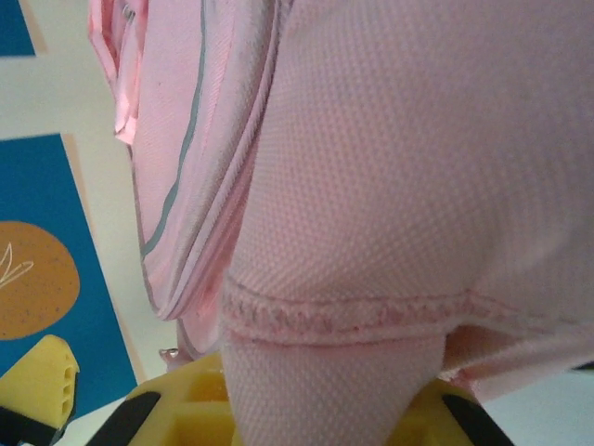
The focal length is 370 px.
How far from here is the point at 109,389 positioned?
558 mm

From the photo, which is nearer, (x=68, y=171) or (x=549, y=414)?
(x=549, y=414)

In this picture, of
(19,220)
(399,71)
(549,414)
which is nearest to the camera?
(399,71)

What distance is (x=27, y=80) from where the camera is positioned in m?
0.50

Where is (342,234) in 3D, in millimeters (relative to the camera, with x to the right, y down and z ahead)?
(7, 2, 52)

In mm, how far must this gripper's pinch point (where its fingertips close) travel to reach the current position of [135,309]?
554

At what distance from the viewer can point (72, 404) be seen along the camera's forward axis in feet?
0.89

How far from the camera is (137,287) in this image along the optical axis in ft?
1.89

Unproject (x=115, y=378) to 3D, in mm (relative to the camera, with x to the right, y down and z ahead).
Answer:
(-279, 241, 561)

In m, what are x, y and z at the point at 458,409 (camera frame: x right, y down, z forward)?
(0.027, 0.031, 0.059)

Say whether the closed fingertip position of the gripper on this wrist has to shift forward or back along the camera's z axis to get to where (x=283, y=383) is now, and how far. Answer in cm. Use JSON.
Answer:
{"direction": "back", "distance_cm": 4.2}

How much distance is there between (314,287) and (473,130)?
32 mm

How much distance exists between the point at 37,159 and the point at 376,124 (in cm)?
59.6

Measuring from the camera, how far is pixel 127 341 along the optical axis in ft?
1.87

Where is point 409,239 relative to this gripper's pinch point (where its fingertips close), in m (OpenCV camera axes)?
(0.015, -0.031, -0.040)

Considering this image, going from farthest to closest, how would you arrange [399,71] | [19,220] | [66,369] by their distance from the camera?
[19,220] > [66,369] > [399,71]

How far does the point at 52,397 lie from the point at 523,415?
0.29m

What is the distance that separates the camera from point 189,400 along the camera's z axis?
0.06 meters

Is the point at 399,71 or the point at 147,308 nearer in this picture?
the point at 399,71

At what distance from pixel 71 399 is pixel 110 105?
0.44m

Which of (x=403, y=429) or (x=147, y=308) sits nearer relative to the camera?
(x=403, y=429)

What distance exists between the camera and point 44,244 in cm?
51.3

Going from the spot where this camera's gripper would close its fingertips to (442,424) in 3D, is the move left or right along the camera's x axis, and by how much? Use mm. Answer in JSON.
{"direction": "right", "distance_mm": 21}

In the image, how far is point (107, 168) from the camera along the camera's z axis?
1.815 feet

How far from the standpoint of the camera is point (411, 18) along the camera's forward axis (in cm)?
5.1

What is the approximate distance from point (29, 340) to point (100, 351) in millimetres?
94

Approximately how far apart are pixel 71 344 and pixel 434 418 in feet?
1.99
